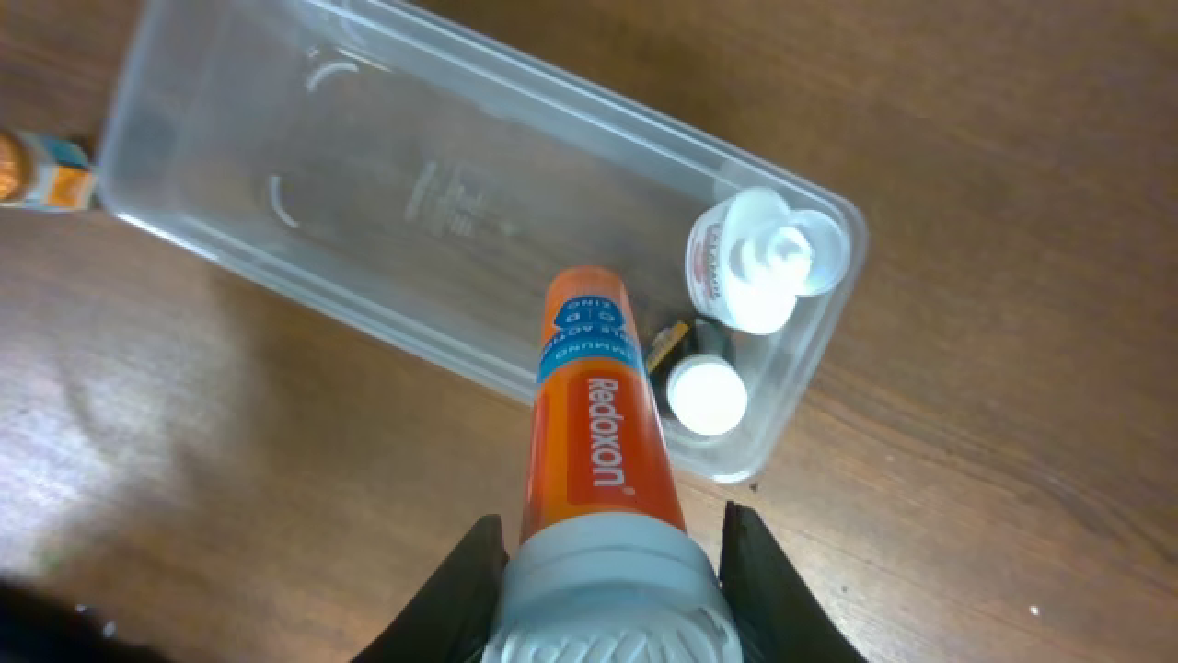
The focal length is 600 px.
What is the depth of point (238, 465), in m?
0.376
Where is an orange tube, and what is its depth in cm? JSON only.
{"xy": [599, 470], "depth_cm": 9.5}
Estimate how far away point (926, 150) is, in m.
0.340
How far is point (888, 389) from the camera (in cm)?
35.2
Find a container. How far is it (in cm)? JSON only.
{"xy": [374, 159], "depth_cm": 35.4}
